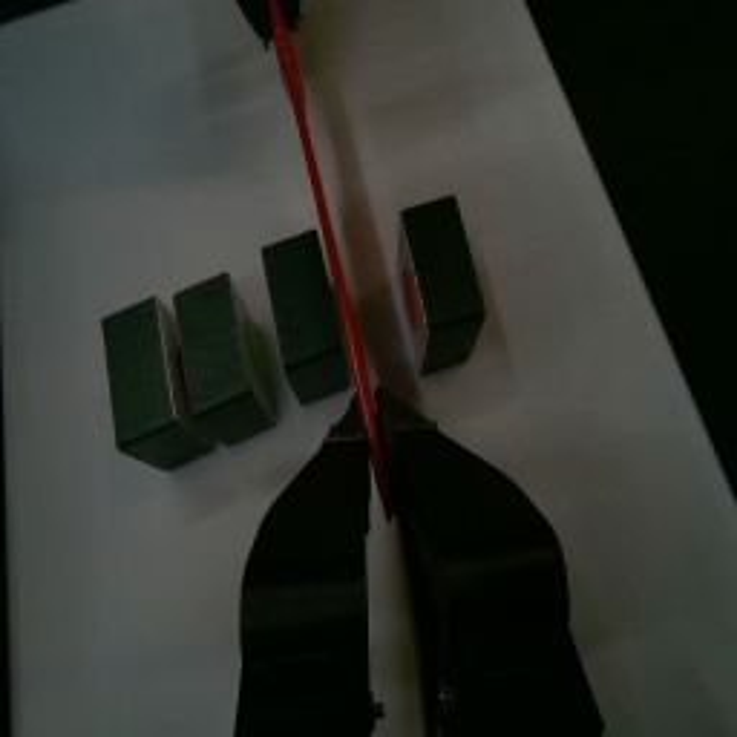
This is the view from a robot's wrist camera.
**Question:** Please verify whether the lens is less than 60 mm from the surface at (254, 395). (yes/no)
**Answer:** No.

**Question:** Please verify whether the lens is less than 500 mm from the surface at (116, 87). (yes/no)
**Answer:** Yes.

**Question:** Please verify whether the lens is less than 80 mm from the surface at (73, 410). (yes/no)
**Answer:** No.

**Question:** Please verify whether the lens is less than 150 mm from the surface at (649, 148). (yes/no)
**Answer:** No.

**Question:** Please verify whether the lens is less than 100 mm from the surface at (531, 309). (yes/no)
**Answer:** No.

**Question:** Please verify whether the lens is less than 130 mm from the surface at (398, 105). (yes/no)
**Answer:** No.

